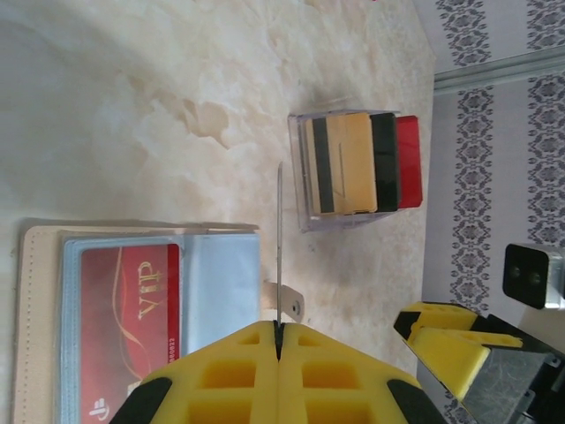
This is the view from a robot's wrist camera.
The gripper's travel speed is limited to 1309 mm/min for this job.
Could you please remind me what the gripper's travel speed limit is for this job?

The travel speed limit is 1309 mm/min.

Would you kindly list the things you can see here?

I can see an open card holder with a red card marked VIP, a clear container with tan, dark and red items, a marbled surface, a patterned backdrop and yellow gripper parts.

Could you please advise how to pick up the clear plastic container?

Gently, by its sides, keeping it steady.

How far is point x=410, y=370 from where the picture was taken?

61.4 centimeters.

How far is point x=274, y=18 from where the picture was taken?

28.9 centimeters.

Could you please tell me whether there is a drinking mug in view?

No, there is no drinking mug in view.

